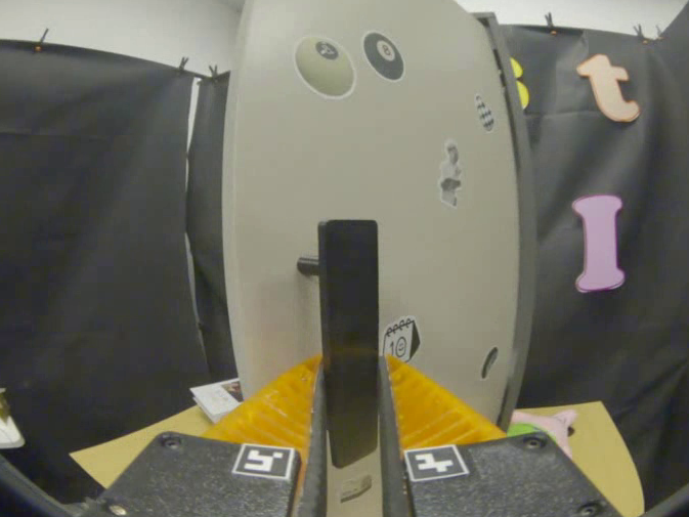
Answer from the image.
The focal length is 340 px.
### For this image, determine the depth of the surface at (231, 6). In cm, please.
approx. 137.3 centimetres

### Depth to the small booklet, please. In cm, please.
approx. 77.3 centimetres

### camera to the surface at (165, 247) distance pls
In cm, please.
approx. 105.1 centimetres

